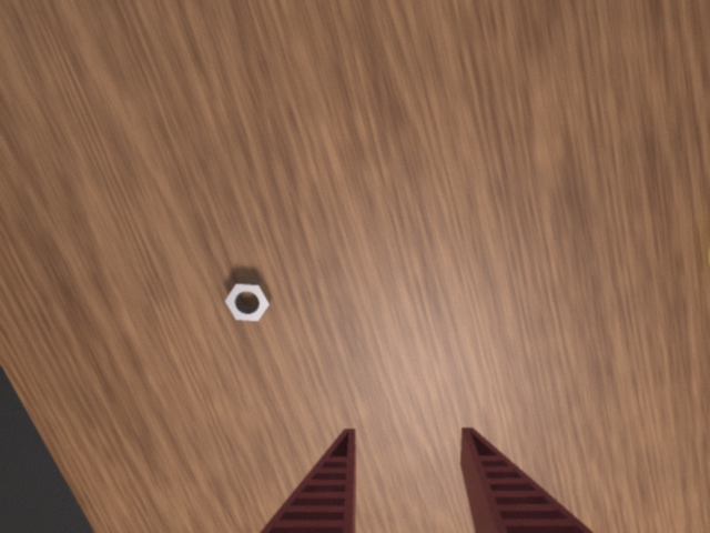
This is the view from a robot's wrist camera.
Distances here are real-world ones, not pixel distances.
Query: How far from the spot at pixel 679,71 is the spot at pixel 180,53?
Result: 301 mm
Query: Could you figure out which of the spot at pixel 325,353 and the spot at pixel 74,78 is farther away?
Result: the spot at pixel 325,353
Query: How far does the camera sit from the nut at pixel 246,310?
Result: 368 mm
